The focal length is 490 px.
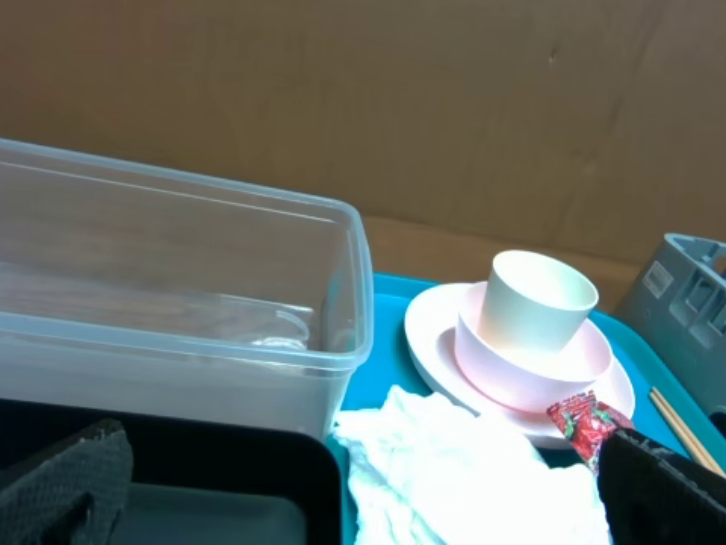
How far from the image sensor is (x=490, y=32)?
52.3cm

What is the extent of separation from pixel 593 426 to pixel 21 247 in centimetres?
42.6

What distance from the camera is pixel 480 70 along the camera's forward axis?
1.778 feet

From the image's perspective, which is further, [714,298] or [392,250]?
[392,250]

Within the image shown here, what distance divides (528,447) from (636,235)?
0.475 meters

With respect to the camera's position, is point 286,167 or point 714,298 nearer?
point 714,298

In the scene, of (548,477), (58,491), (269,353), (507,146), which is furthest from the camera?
(507,146)

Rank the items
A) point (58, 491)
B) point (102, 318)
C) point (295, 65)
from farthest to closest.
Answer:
point (295, 65) > point (102, 318) > point (58, 491)

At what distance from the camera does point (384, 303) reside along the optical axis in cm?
45.3

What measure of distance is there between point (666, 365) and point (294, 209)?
1.191ft

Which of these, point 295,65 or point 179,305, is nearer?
point 179,305

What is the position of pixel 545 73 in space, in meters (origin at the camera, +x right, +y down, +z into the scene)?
(0.203, -0.222, 0.544)

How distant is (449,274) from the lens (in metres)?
0.534

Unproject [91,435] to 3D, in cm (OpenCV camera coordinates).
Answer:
(-4.7, 2.8, 8.4)

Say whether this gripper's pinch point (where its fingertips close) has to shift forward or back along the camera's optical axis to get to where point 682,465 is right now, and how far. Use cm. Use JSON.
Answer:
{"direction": "back", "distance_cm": 2.1}

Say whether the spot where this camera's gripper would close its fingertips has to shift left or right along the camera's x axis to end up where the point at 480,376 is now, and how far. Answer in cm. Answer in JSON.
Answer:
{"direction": "right", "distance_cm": 8.5}

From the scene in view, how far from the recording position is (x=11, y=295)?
358 millimetres

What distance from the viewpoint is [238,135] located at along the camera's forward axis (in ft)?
1.893

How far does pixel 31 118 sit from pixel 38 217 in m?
0.278

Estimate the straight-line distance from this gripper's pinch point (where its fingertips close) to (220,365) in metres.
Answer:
0.145

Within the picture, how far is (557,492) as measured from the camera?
0.880 ft

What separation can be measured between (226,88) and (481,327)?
0.393 metres

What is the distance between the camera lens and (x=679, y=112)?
56.9 centimetres

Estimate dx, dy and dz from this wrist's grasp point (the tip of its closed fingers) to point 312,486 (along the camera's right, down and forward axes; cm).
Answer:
(-2.7, 7.9, 16.3)

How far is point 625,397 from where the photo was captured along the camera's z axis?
1.219ft

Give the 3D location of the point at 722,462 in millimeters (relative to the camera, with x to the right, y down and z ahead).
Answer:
(262, 138, 351)

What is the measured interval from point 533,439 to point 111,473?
0.938ft
